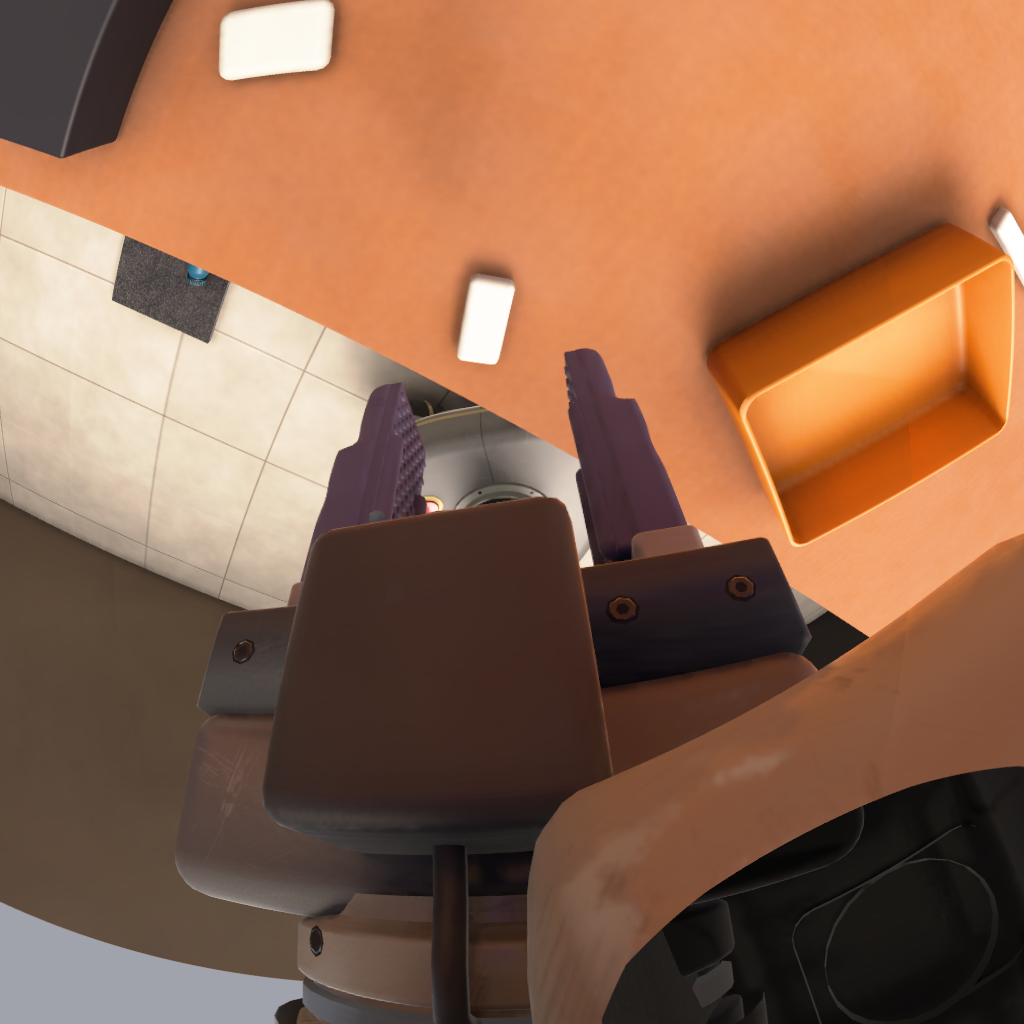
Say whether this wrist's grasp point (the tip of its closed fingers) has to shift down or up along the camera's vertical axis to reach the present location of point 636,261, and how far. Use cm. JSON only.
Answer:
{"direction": "up", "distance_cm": 6.7}

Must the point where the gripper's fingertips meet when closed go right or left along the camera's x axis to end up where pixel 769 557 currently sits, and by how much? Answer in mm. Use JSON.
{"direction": "right", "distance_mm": 46}

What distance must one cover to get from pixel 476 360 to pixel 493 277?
0.036 meters

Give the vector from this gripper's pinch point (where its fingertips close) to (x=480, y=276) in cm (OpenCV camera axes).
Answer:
(-0.5, -5.7, 2.8)

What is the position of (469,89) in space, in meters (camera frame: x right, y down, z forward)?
(-0.015, -0.146, 0.133)

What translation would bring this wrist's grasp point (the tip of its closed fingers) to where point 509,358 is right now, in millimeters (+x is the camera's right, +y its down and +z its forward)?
(6, -33, 61)

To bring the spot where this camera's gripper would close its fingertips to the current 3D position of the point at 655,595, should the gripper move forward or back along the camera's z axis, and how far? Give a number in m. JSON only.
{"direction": "back", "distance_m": 0.085}

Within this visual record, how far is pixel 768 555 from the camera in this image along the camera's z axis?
71mm

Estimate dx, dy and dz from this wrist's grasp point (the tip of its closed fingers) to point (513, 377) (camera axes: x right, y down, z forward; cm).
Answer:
(0.7, -2.7, 6.8)

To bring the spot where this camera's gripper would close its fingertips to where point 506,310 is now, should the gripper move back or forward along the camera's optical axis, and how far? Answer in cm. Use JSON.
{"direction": "forward", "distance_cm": 3.6}

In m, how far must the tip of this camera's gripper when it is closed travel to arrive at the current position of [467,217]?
0.079

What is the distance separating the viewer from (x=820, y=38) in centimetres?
10.7

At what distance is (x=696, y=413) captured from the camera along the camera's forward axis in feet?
0.790

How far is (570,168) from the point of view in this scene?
0.514 feet

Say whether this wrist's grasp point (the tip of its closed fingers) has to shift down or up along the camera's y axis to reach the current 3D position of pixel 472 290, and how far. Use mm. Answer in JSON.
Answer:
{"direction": "up", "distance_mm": 52}

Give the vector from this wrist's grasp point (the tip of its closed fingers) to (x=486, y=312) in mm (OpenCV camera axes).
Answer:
(-3, -45, 36)

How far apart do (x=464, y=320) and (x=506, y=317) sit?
0.055 ft

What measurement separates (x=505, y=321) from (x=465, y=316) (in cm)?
1.6

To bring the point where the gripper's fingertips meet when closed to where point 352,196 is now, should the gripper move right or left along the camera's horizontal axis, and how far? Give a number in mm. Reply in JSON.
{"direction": "left", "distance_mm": 53}

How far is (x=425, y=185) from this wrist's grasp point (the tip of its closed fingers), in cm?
9.0
